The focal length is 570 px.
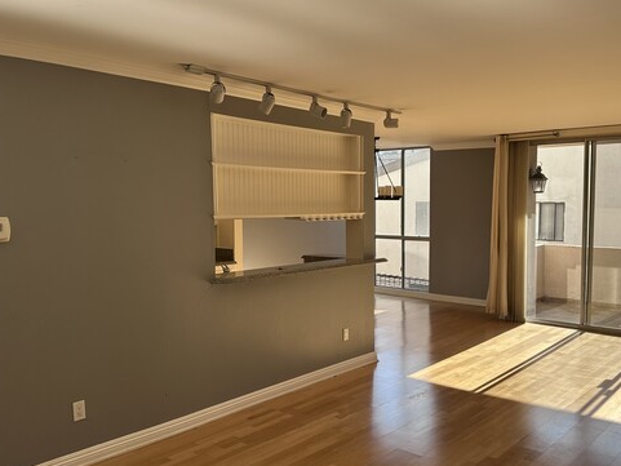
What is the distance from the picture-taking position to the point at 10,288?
10.2ft

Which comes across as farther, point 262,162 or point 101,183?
point 262,162

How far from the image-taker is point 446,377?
4.99 meters

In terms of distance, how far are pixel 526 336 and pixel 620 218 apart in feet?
5.75

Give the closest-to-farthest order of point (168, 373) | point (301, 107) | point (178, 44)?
point (178, 44)
point (168, 373)
point (301, 107)

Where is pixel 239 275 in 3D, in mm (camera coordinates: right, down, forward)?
(-512, 310, 4179)

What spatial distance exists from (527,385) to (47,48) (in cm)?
426

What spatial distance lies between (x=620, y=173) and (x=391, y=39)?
4.75 metres

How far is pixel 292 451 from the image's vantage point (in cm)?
356

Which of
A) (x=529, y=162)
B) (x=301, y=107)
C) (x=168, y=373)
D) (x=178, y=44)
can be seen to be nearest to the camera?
(x=178, y=44)

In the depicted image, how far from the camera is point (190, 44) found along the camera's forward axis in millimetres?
3027

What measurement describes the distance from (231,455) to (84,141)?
2.07 metres

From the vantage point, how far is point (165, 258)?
149 inches

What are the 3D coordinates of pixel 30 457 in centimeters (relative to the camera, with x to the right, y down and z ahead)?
(-154, 124, 322)

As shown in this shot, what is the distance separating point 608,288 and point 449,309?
6.98 ft

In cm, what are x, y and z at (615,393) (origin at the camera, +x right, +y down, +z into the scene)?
(248, 131, 451)

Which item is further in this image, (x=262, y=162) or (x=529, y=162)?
(x=529, y=162)

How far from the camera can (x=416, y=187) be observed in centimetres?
907

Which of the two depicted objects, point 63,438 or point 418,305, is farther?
point 418,305

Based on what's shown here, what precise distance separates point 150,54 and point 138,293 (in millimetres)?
1444

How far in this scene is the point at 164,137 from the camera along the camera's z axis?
377cm

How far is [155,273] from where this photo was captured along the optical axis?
12.3 feet

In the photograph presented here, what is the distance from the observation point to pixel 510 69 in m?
3.49
